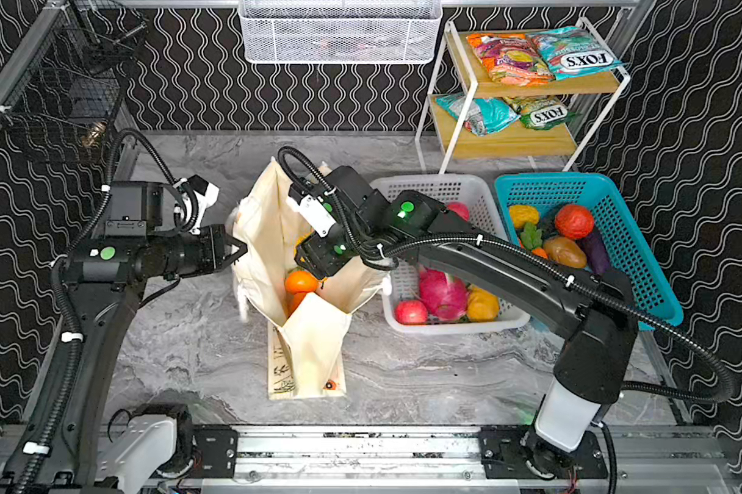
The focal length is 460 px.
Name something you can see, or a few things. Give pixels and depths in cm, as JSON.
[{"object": "teal snack bag", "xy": [486, 115], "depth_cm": 100.7}, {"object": "orange candy bag", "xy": [515, 60], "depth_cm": 83.1}, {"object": "white wooden two-tier shelf", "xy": [467, 65], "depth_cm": 84.8}, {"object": "green Fox's bag", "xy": [542, 111], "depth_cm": 100.9}, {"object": "red tomato", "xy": [574, 221], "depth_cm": 95.6}, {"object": "teal Fox's candy bag", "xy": [568, 52], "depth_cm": 84.2}]
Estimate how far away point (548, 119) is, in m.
1.008
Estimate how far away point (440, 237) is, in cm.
50.5
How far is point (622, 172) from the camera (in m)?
1.027
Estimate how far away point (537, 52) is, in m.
0.881
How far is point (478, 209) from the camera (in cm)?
99.4
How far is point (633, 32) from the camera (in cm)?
99.6
